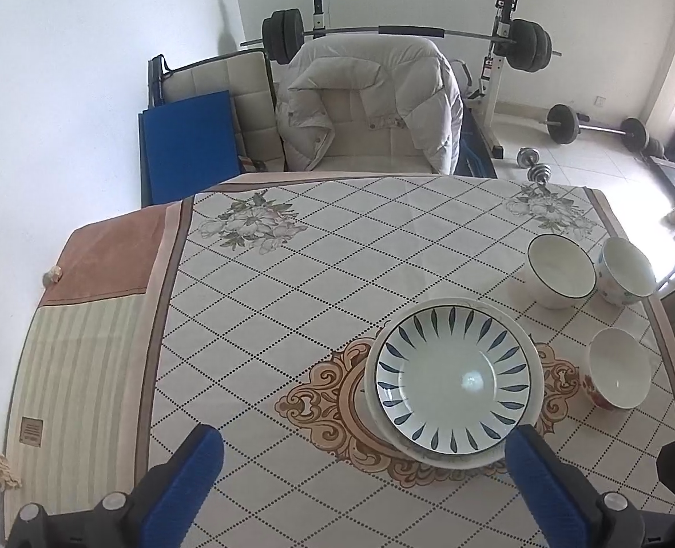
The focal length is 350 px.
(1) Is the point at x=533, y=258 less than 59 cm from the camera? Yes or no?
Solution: Yes
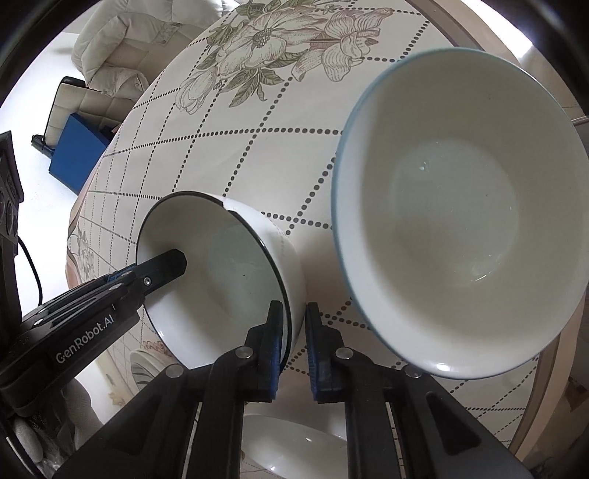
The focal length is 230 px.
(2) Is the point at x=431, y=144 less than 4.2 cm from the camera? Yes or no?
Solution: No
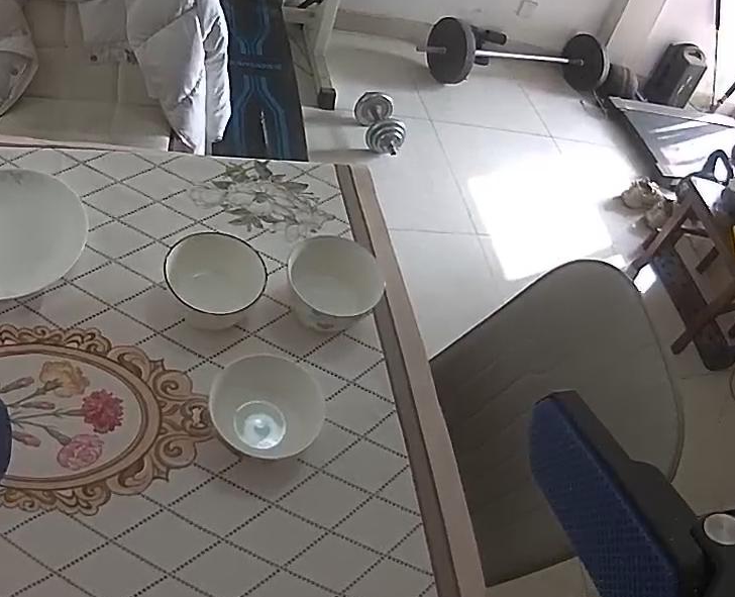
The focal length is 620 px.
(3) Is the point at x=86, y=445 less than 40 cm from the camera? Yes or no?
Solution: No
